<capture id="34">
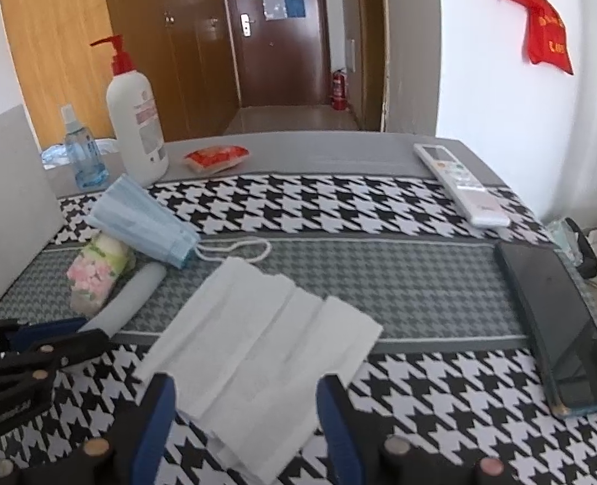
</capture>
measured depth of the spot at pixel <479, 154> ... 125.8 cm.
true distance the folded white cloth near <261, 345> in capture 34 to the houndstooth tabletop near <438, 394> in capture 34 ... 11.1 cm.
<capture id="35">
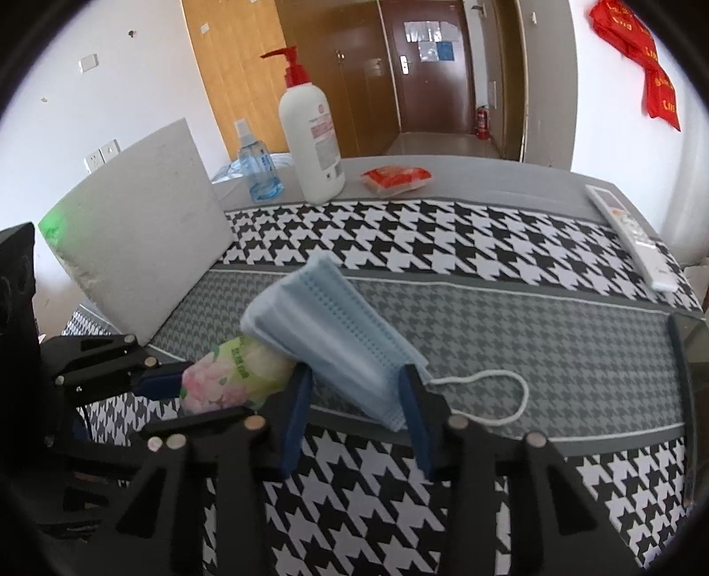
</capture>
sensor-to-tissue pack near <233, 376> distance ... 10.7 cm.
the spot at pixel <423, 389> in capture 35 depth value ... 9.5 cm.
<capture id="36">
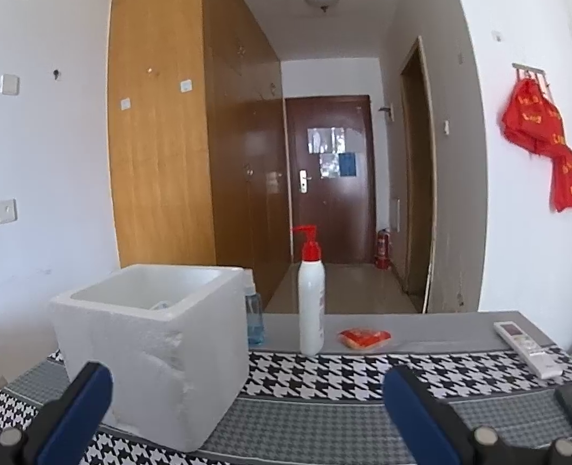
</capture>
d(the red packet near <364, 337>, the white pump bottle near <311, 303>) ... 11.0 cm.
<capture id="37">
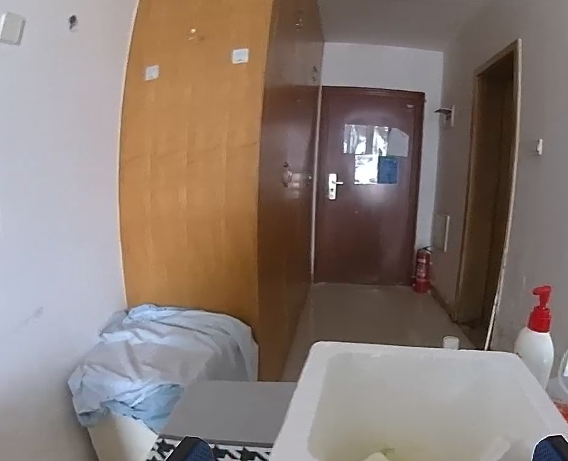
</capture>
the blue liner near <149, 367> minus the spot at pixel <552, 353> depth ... 75.8 cm.
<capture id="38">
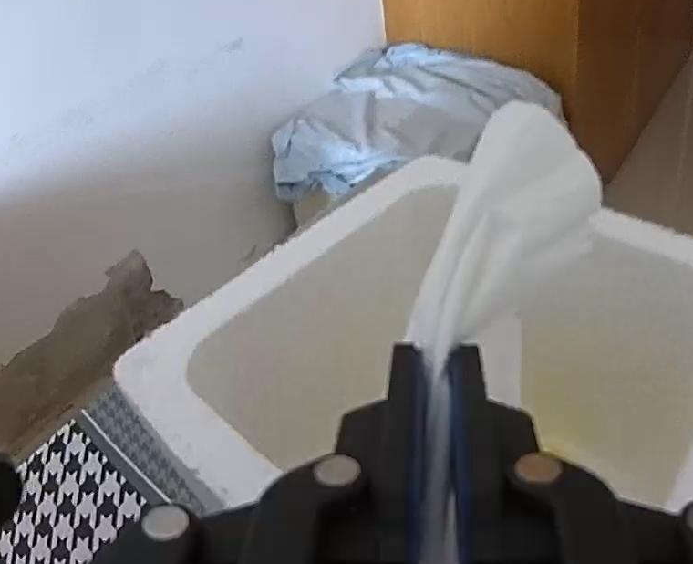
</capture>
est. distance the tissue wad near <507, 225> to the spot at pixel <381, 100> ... 125.9 cm.
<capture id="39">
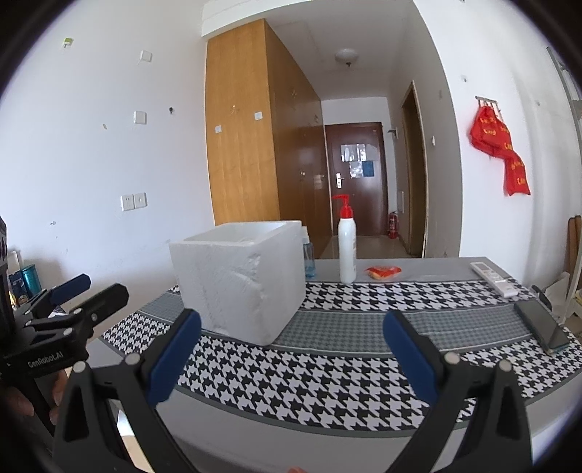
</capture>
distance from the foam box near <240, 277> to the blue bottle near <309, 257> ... 28.3 cm.
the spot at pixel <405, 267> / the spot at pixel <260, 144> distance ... 134.5 cm.
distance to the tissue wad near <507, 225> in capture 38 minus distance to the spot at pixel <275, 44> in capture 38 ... -111.0 cm.
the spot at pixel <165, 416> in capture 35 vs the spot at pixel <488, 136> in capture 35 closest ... The spot at pixel <165, 416> in capture 35.
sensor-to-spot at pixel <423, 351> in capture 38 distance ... 12.0 cm.
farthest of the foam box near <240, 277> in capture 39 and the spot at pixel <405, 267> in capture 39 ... The spot at pixel <405, 267> in capture 39.
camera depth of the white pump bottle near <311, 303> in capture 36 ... 48.3 cm.
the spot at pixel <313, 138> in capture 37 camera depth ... 350.3 cm.
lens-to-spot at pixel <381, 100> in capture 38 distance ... 131.4 cm.
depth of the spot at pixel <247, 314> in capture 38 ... 19.5 cm.
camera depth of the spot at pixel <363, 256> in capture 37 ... 389.4 cm.
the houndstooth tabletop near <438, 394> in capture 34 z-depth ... 16.7 cm.
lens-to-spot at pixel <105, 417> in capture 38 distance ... 37.6 cm.
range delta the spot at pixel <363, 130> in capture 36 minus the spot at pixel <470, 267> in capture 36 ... 233.6 cm.
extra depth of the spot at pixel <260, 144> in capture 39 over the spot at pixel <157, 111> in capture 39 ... 41.8 cm.
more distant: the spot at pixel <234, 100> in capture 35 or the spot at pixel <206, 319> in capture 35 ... The spot at pixel <234, 100> in capture 35.
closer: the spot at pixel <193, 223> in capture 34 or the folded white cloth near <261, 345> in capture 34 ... The folded white cloth near <261, 345> in capture 34.
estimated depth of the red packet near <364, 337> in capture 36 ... 50.2 cm.
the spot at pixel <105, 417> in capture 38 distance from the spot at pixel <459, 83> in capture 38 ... 118.4 cm.
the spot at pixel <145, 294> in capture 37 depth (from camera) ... 153.0 cm.
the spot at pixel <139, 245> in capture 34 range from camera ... 23.9 cm.
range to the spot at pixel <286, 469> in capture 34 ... 13.6 cm.
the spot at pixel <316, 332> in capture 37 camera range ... 263.9 cm.
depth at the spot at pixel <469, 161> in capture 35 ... 34.3 cm.
